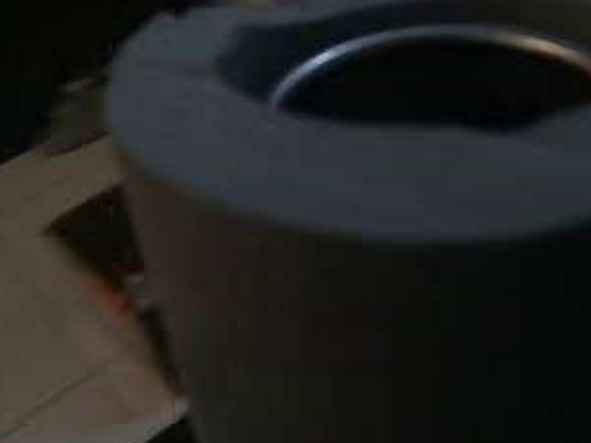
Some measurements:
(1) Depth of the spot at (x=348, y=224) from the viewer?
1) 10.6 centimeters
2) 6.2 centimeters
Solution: 2)
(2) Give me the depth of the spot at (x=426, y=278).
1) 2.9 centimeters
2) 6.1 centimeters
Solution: 2)
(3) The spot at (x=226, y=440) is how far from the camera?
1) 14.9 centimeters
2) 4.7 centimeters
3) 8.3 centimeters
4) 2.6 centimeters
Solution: 3)
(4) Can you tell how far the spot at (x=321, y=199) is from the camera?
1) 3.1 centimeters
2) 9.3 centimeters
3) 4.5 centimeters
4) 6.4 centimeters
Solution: 4)
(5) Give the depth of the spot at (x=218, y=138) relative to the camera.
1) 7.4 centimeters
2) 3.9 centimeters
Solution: 1)
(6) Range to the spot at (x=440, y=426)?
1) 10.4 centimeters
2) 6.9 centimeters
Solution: 2)
